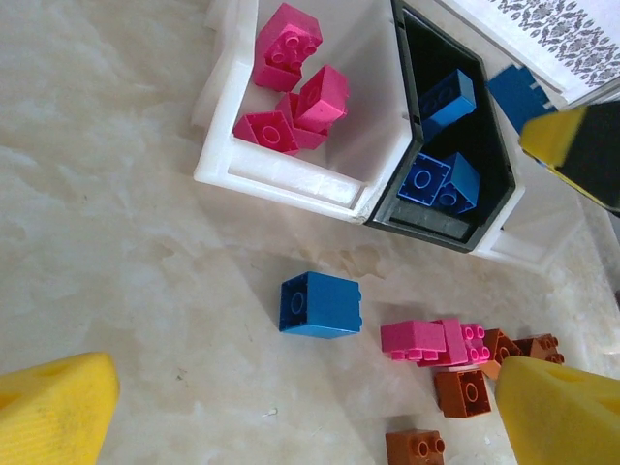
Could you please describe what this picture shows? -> Toy building bricks in pink, blue and brown are sorted into bins or lying loose on a pale marbled surface, with yellow gripper fingers at the edges of the view.
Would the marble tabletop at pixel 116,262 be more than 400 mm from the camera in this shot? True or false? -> False.
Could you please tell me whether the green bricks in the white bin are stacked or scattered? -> The bricks in the white bin are pink, not green, and they lie in a loose pile.
